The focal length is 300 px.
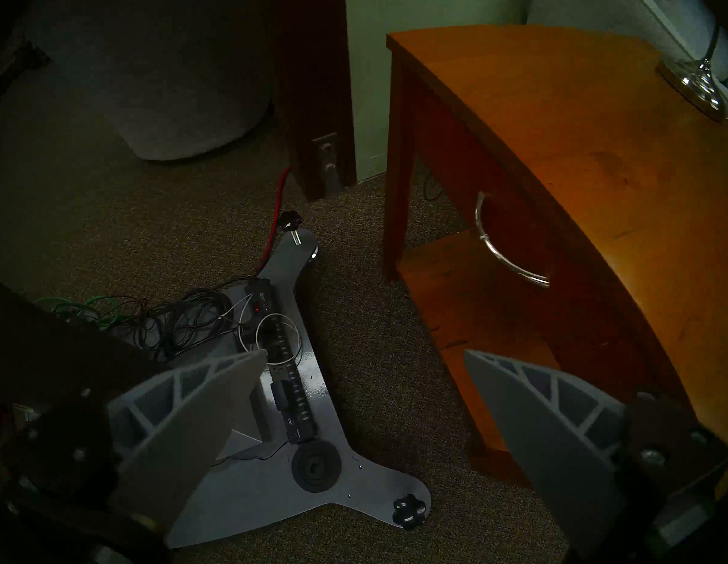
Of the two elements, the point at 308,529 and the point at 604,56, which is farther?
the point at 308,529

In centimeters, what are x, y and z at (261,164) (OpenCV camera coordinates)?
(-39.2, -44.7, 108.4)

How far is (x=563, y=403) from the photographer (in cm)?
7.3

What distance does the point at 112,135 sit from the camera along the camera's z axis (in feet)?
4.09

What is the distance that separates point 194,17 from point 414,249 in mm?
913

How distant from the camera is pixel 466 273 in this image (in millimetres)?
720

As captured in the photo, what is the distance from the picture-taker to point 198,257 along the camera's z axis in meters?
0.91

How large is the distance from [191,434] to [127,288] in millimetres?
1067

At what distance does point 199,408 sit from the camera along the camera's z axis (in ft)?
0.23

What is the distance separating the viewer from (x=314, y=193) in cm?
96.5

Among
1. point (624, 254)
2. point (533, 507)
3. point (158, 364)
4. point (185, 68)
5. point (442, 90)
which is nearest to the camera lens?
point (624, 254)

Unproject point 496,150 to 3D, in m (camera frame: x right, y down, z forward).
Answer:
(0.110, -0.109, 0.230)

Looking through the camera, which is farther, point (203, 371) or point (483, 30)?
point (483, 30)

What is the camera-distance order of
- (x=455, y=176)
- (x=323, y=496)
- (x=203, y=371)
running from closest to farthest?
1. (x=203, y=371)
2. (x=455, y=176)
3. (x=323, y=496)

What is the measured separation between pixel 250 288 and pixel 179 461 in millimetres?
681

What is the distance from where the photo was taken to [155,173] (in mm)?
1091

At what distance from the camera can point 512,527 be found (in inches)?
22.10

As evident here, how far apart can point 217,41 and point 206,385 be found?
3.616 feet

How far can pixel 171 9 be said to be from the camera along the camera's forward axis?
60.2 cm

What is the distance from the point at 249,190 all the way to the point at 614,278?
1.08 m

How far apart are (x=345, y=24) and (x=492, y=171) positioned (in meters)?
0.59

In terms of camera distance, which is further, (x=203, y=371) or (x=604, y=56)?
(x=604, y=56)

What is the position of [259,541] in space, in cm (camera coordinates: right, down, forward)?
(-23.4, 58.3, 56.7)
